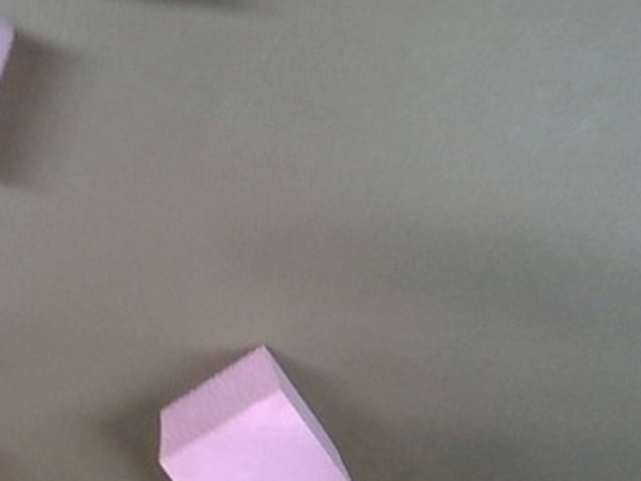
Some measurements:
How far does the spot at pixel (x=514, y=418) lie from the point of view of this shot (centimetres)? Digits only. 41.7
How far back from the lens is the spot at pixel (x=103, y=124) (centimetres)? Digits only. 36.1
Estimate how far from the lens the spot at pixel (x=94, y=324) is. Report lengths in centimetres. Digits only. 37.4
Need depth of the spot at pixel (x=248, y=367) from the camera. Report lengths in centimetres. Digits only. 37.2
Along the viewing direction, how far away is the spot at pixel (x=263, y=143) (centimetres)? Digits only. 37.4
